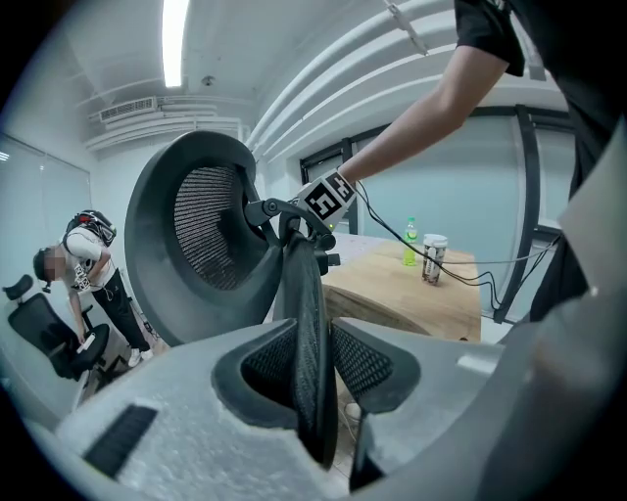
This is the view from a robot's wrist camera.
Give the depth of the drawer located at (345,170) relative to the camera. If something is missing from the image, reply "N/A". N/A
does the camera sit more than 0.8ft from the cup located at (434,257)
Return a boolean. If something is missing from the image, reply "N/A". True
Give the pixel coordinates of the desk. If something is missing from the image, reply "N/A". (410,294)
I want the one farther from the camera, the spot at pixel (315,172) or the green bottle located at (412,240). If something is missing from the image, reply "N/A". The spot at pixel (315,172)
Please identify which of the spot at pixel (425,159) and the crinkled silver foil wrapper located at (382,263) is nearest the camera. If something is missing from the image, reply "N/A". N/A
